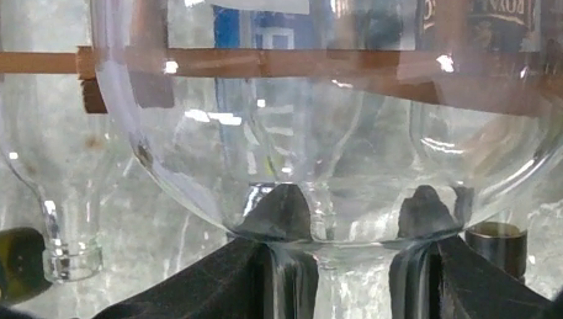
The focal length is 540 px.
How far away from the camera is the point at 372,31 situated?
0.084 metres

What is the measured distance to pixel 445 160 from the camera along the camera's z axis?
0.093 meters

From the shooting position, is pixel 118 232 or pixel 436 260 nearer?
pixel 436 260

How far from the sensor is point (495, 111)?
0.090 metres

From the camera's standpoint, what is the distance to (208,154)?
10.1 cm

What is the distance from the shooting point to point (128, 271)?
1.723ft

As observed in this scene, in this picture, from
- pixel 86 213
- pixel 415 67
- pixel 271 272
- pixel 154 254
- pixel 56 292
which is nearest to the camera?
pixel 415 67

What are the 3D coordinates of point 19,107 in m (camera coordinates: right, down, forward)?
(-0.128, -0.026, 0.293)

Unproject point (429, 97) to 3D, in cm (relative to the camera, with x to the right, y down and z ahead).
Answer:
(2.5, -1.0, 8.8)

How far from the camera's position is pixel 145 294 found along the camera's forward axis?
0.087 metres

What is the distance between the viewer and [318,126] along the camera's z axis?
0.301ft

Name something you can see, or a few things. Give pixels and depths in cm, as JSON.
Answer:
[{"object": "wine bottle", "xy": [341, 41], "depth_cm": 8.5}]

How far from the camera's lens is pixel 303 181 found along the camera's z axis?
0.097 m

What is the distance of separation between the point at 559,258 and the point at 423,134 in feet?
0.870

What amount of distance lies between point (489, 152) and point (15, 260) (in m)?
0.551

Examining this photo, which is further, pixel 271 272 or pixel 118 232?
pixel 118 232

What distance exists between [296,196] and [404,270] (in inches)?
1.12

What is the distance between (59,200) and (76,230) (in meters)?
0.020
